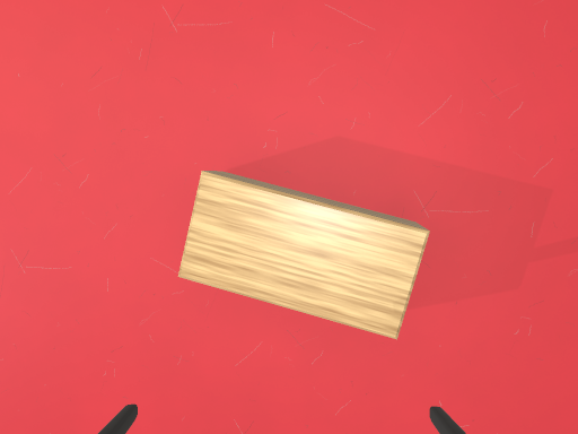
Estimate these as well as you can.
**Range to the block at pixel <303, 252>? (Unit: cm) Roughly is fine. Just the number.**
18

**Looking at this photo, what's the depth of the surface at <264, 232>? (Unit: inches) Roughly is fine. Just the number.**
7

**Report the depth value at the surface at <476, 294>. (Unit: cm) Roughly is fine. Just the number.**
21

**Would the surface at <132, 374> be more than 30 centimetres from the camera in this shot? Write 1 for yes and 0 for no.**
0

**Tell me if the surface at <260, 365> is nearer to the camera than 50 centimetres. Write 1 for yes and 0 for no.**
1

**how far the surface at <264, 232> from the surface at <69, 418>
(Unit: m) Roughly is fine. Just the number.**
0.17

